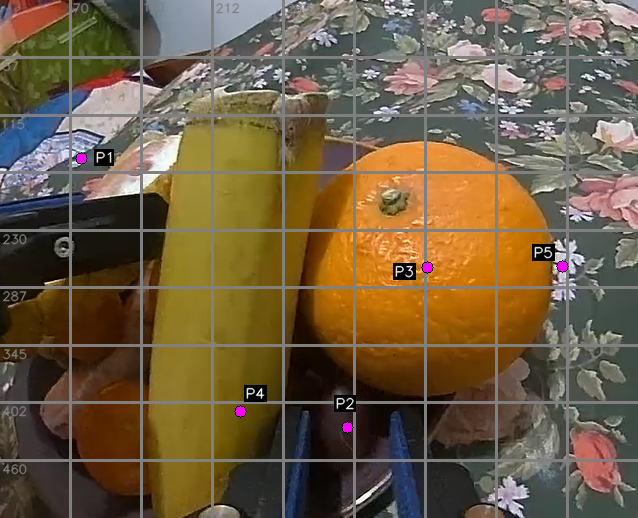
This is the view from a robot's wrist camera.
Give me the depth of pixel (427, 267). about 10.0 centimetres
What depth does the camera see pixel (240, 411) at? about 10.4 centimetres
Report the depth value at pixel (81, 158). about 36.4 centimetres
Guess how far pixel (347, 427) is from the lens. about 11.7 centimetres
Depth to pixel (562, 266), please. about 16.7 centimetres
